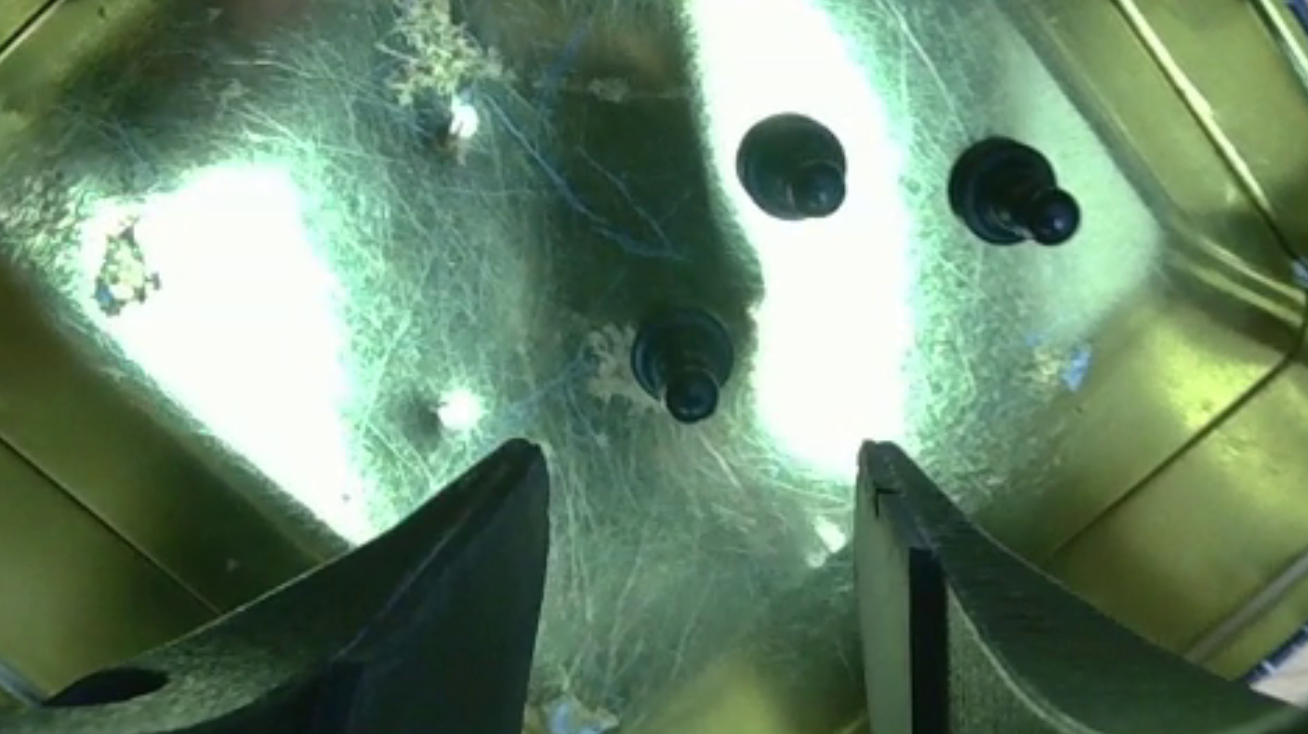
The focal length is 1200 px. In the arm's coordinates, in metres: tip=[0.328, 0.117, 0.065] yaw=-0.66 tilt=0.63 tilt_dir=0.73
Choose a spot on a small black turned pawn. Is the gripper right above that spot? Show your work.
Small black turned pawn: at (1008, 199)
Going straight down, the gripper lands at: (687, 418)
Offset right in the picture ≈ 0.049 m
Offset up in the picture ≈ 0.029 m
Picture right, in the arm's axes = (cos(yaw), sin(yaw)) = (cos(-0.66), sin(-0.66)) = (0.790, -0.613)
Picture up, in the arm's axes = (-sin(yaw), cos(yaw)) = (0.613, 0.790)
Move = offset right × picture right + offset up × picture up = 0.049 × (0.790, -0.613) + 0.029 × (0.613, 0.790) = (0.056, -0.007) m
Target = tip + move = (0.328, 0.117) + (0.056, -0.007) = (0.384, 0.110) m
Length of the move = √(0.056² + (-0.007)²) = 0.056 m
Lined up (within 0.02 m)? 0.056 ≥ 0.02, so no
